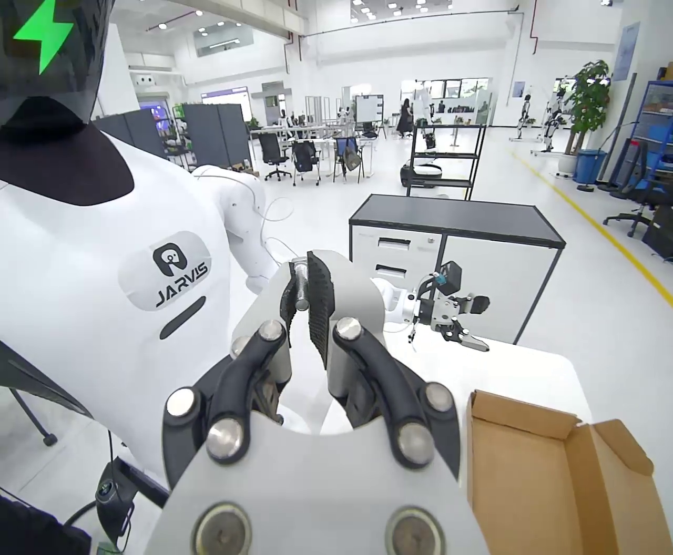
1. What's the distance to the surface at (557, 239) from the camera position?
74.9 cm from the camera.
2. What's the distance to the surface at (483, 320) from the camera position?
100.6 cm from the camera.
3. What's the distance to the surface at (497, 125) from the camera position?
501.4 cm from the camera.
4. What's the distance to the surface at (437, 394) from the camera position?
7.0 cm from the camera.
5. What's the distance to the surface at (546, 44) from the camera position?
403.4 cm from the camera.
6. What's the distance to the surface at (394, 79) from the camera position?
513.4 cm from the camera.
